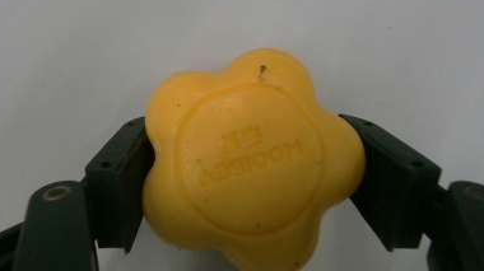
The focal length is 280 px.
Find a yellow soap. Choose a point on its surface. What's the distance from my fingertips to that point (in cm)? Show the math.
Where the fingertips would meet: pixel (241, 134), depth: about 11.2 cm
Yellow soap: pixel (260, 155), depth: about 6.2 cm
Ahead = object depth - fingertip depth = 6.2 - 11.2 = -5.0 cm
Right of the fingertips: about -0.1 cm
Down from the fingertips: about 0.2 cm
Total distance = sqrt(ahead^2 + right^2 + down^2) = sqrt((-5.0)^2 + (-0.1)^2 + 0.2^2) = 5.0 cm
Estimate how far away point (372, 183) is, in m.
0.075
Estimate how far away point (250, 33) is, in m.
0.111
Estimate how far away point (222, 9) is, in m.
0.113
